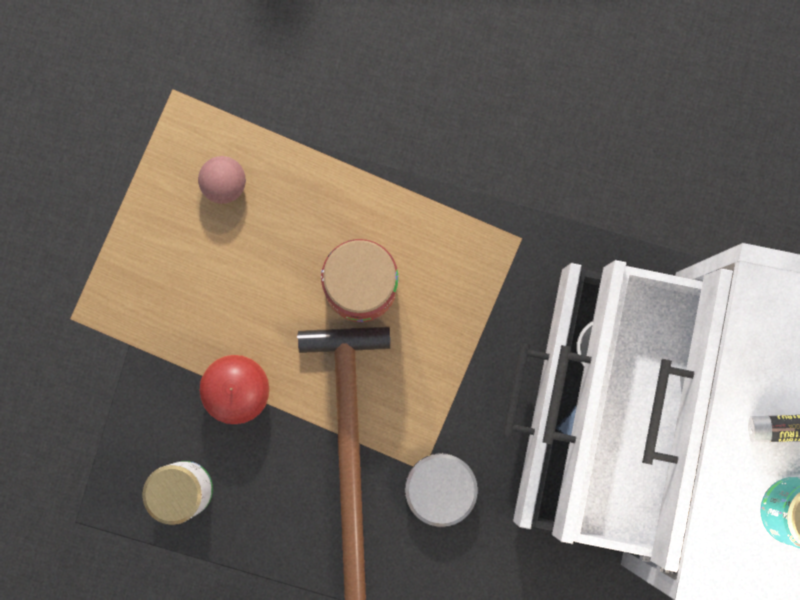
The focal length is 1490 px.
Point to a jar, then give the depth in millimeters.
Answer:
[360,280], 1669 millimeters

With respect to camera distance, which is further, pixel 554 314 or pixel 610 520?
pixel 554 314

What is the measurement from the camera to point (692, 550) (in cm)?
146.5

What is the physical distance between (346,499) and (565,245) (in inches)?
15.93

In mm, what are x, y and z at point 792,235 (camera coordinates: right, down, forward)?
(664, -109, 2528)

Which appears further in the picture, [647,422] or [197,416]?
[197,416]

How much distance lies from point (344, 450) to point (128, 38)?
1061mm

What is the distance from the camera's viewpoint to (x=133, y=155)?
2520 millimetres

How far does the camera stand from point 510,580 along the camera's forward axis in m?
1.787

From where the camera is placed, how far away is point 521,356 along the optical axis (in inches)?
68.53

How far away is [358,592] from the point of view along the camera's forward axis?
1.759 m

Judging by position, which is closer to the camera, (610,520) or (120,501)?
(610,520)

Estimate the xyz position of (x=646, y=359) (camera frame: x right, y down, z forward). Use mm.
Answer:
(278, 67, 1683)

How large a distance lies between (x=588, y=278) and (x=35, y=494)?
1.159 m

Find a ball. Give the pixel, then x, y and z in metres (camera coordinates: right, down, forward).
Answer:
(221, 179), at (-0.210, -0.142, 1.759)

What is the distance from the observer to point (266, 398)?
1.751 meters

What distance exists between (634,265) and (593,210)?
719 millimetres

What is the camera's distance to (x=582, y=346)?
5.853 ft

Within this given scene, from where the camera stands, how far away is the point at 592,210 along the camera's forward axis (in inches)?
99.44
